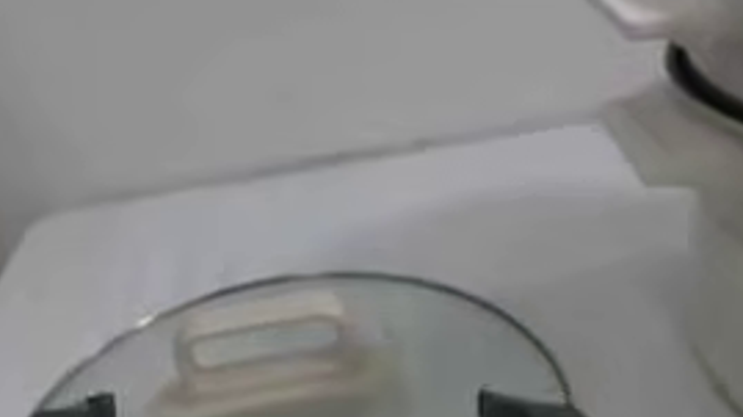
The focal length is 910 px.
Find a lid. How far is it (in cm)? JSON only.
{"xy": [294, 388], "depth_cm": 43.3}
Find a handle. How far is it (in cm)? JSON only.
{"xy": [675, 1], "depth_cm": 32.5}
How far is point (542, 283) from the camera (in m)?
0.535
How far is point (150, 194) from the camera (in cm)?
77.7
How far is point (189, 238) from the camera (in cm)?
67.6
